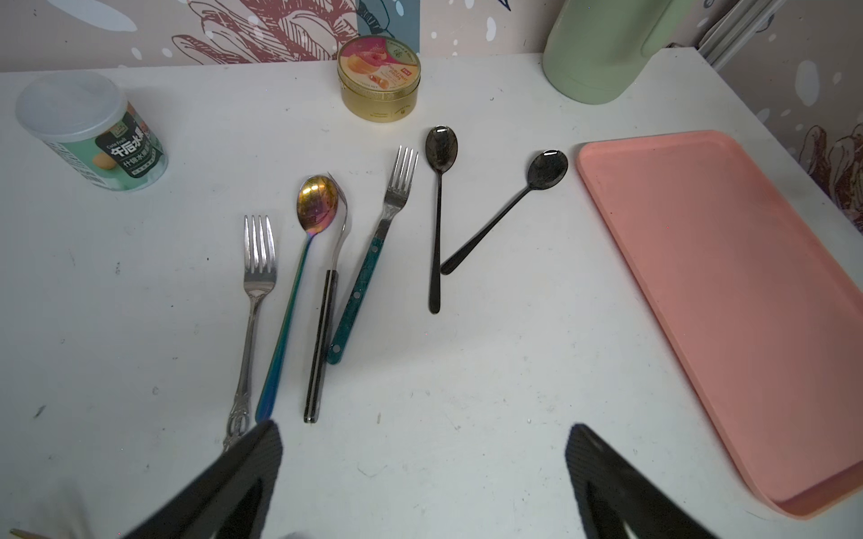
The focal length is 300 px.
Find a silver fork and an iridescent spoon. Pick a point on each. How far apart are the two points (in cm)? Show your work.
Silver fork: pixel (397, 193), depth ≈ 32.8 cm
Iridescent spoon: pixel (319, 192), depth ≈ 29.4 cm
Gap across the image ≈ 7.2 cm
Depth gap = 32.8 - 29.4 = 3.4 cm
Distance = √(gap across the image² + depth gap²) = √(7.2² + 3.4²) = 8.0 cm
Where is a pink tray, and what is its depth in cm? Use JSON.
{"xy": [756, 304], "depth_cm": 33.6}
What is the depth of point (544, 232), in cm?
33.6
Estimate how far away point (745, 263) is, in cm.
35.8
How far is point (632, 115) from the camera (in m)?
0.448
